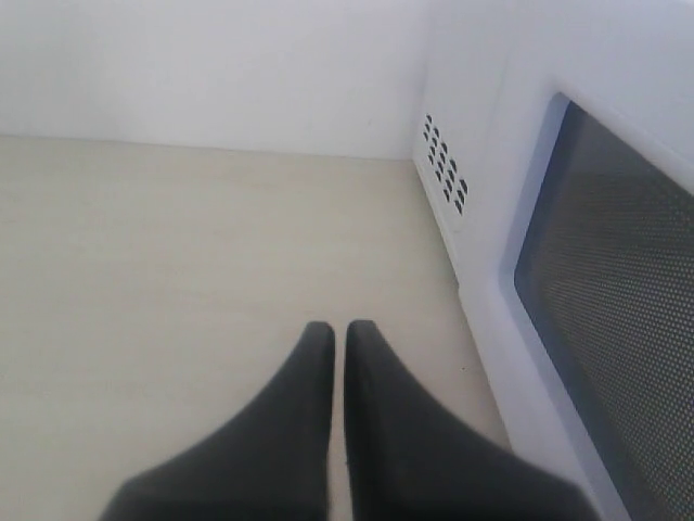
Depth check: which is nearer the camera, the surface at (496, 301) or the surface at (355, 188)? the surface at (496, 301)
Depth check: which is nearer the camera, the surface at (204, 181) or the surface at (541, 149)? the surface at (541, 149)
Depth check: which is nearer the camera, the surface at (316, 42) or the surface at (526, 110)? the surface at (526, 110)
